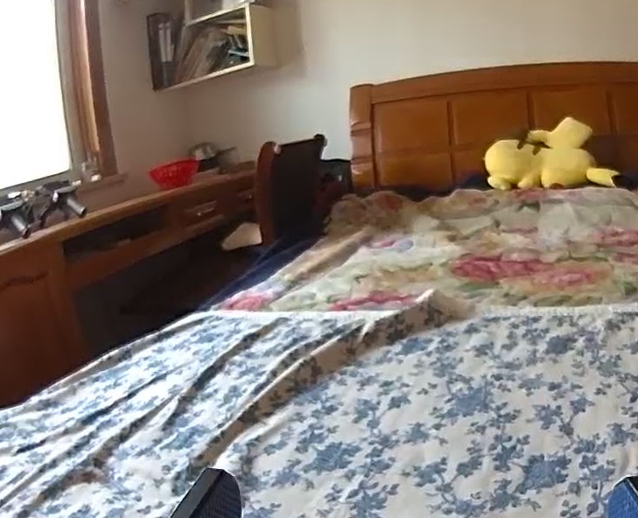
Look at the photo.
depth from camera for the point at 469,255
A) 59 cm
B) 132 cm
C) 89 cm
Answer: B)
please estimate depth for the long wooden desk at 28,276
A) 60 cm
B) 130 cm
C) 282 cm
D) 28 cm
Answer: B)
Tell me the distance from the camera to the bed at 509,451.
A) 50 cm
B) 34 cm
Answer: A)
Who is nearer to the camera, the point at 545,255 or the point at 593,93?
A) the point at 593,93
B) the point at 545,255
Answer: B)
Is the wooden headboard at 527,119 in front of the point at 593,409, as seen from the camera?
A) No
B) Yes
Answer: A)
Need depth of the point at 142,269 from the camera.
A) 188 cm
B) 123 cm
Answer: A)
